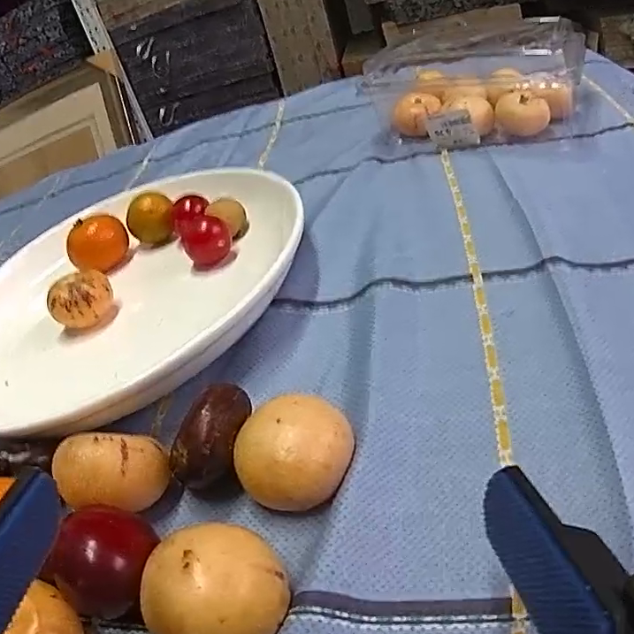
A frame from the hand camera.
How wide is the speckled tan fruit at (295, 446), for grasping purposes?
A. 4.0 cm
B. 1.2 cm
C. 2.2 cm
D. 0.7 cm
A
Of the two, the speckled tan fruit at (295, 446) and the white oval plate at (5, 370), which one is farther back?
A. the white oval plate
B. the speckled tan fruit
A
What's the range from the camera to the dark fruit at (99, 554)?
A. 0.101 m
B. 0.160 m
B
